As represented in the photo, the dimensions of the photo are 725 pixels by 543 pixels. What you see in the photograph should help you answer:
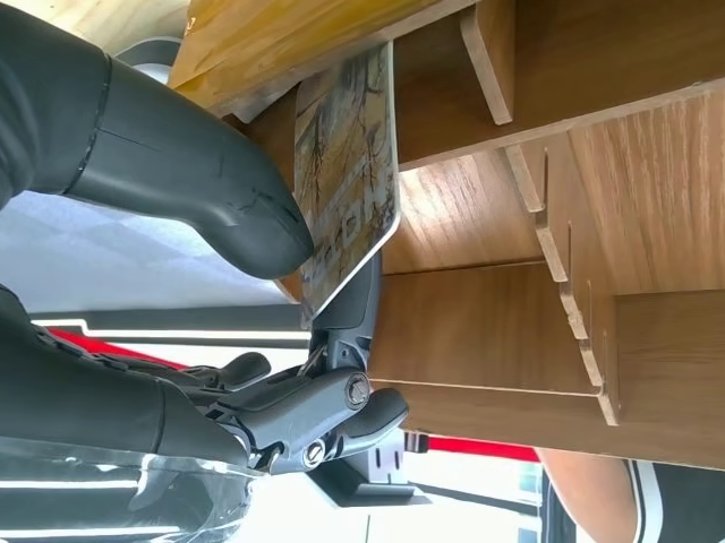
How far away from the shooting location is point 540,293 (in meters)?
0.218

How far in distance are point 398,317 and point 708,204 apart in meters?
0.134

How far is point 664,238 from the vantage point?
0.190 metres

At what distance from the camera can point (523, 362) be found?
0.210 metres

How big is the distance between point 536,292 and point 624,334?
4.0cm

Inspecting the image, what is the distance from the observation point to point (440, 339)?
23.3 centimetres

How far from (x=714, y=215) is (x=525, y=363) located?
85 millimetres

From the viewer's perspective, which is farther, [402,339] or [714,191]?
[402,339]

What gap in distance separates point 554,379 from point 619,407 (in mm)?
29

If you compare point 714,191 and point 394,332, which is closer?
point 714,191

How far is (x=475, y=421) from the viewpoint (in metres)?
0.234

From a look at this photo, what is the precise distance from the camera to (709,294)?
0.208 meters

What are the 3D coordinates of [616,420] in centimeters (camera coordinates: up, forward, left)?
(-5.9, 20.1, -10.1)

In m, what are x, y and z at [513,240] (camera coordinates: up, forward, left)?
(0.013, 0.217, -0.065)

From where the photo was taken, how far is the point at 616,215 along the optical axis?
187 mm

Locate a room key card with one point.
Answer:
(348, 181)

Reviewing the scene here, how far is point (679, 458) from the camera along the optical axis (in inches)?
7.53
